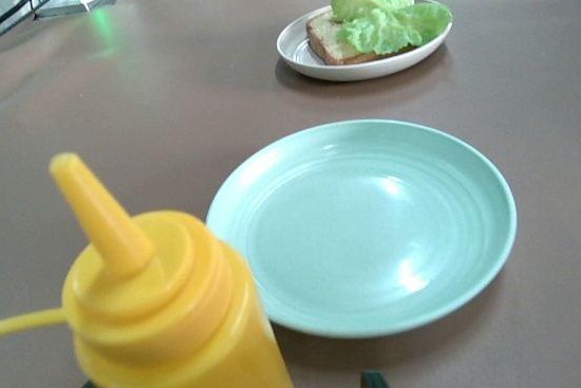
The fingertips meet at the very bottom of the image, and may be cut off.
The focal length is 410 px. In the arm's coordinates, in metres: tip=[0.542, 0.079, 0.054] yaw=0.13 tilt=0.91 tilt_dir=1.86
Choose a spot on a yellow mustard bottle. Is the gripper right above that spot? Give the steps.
Yellow mustard bottle: at (174, 337)
Going straight down, the gripper lands at: (245, 380)
Offset right in the picture ≈ 0.008 m (as if seen from straight overhead; perspective puts the point's pixel left of the landing spot)
Offset up in the picture ≈ -0.029 m (as if seen from straight overhead; perspective puts the point's pixel above the landing spot)
Picture right, in the arm's axes = (cos(yaw), sin(yaw)) = (cos(0.13), sin(0.13)) = (0.992, 0.130)
Picture up, in the arm's axes = (-sin(yaw), cos(yaw)) = (-0.130, 0.992)
Move = offset right × picture right + offset up × picture up = 0.008 × (0.992, 0.130) + (-0.029) × (-0.130, 0.992) = (0.012, -0.028) m
Goal = tip + move = (0.542, 0.079) + (0.012, -0.028) = (0.554, 0.051) m
Distance to move = √(0.012² + (-0.028)²) = 0.030 m
Lined up (within 0.02 m)? 0.030 ≥ 0.02, so no
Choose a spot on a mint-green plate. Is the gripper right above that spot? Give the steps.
Mint-green plate: at (369, 226)
Going straight down, the gripper lands at: (245, 380)
Offset right in the picture ≈ 0.070 m
Offset up in the picture ≈ 0.127 m
Picture right, in the arm's axes = (cos(yaw), sin(yaw)) = (cos(0.13), sin(0.13)) = (0.992, 0.130)
Picture up, in the arm's axes = (-sin(yaw), cos(yaw)) = (-0.130, 0.992)
Move = offset right × picture right + offset up × picture up = 0.070 × (0.992, 0.130) + 0.127 × (-0.130, 0.992) = (0.053, 0.135) m
Goal = tip + move = (0.542, 0.079) + (0.053, 0.135) = (0.595, 0.214) m
Distance to move = √(0.053² + 0.135²) = 0.145 m
Lined up (within 0.02 m)? 0.145 ≥ 0.02, so no
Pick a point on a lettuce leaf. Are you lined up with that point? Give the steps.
Lettuce leaf: at (382, 23)
Going straight down, the gripper lands at: (245, 380)
Offset right in the picture ≈ 0.133 m
Offset up in the picture ≈ 0.385 m
Picture right, in the arm's axes = (cos(yaw), sin(yaw)) = (cos(0.13), sin(0.13)) = (0.992, 0.130)
Picture up, in the arm's axes = (-sin(yaw), cos(yaw)) = (-0.130, 0.992)
Move = offset right × picture right + offset up × picture up = 0.133 × (0.992, 0.130) + 0.385 × (-0.130, 0.992) = (0.082, 0.399) m
Goal = tip + move = (0.542, 0.079) + (0.082, 0.399) = (0.624, 0.478) m
Distance to move = √(0.082² + 0.399²) = 0.407 m
Lined up (within 0.02 m)? 0.407 ≥ 0.02, so no
